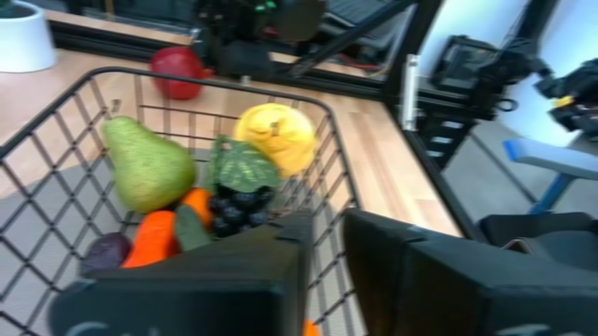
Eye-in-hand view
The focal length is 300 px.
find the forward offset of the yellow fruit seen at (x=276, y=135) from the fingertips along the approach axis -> ~15.9 cm
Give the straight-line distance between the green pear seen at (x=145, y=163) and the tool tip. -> ~19.9 cm
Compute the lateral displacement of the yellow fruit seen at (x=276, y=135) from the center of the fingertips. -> 3.3 cm to the left
